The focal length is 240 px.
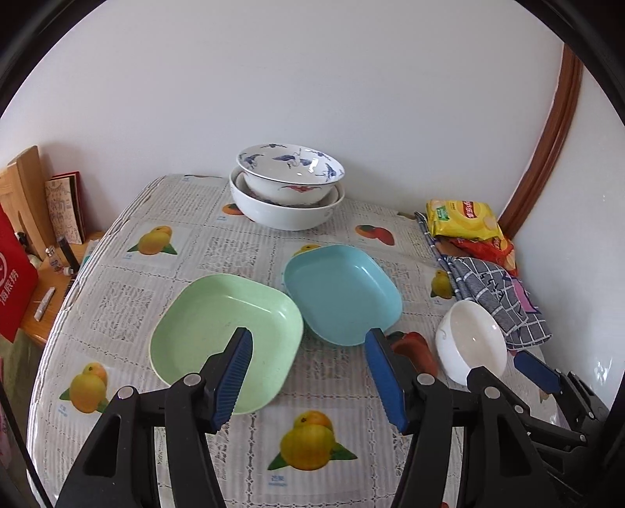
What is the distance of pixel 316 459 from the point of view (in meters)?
0.18

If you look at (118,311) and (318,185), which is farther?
(318,185)

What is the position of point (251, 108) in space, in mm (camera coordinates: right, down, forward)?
(-113, -325, 387)

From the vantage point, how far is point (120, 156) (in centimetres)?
40.0

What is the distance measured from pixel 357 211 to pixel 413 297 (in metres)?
0.23

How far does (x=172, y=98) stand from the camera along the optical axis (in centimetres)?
34.2

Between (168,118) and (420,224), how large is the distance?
623 mm

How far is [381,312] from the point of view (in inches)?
12.15

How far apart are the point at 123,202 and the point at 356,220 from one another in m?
0.60

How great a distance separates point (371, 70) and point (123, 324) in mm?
583

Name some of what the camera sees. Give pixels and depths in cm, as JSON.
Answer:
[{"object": "green plate", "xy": [224, 318], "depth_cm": 25.4}, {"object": "blue plate", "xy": [341, 294], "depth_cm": 32.1}, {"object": "table", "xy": [218, 242], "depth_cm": 34.3}, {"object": "big white bowl", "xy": [286, 211], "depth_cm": 32.4}, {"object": "patterned bowl", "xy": [290, 172], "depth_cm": 44.4}]

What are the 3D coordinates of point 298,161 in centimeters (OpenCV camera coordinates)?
(-2.0, -21.8, 43.9)

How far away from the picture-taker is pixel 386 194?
535mm

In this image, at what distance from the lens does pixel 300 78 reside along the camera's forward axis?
35.0cm

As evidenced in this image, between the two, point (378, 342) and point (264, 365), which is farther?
point (264, 365)

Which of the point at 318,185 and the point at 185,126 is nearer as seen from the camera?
the point at 318,185

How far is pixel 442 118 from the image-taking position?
0.40m

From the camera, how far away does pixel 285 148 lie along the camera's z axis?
425 mm
